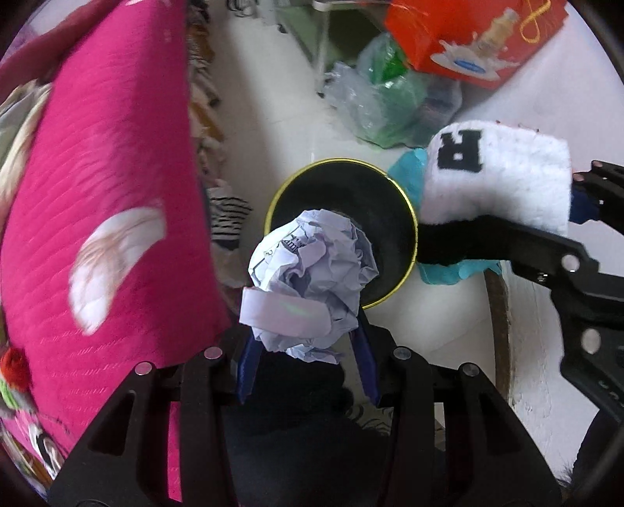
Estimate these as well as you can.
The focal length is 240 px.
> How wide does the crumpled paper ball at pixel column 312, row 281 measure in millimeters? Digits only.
49
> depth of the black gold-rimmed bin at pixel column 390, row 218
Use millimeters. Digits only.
442
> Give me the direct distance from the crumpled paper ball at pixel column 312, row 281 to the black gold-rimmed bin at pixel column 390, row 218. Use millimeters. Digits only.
398
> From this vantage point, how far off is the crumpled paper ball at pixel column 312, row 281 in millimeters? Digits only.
85
